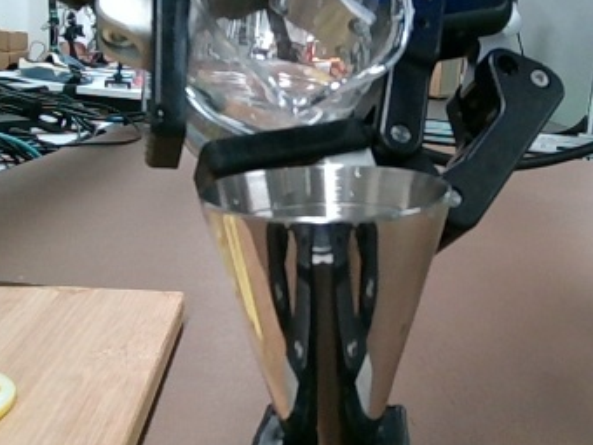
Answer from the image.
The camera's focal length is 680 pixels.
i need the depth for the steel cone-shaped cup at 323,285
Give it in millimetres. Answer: 109 millimetres.
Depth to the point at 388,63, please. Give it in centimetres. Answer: 17.0 centimetres.
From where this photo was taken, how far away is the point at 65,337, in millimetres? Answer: 375 millimetres.
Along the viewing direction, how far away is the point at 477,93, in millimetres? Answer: 199 millimetres.
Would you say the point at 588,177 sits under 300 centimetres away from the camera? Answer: Yes.
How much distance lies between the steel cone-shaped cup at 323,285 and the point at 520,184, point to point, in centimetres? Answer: 102.0 centimetres.
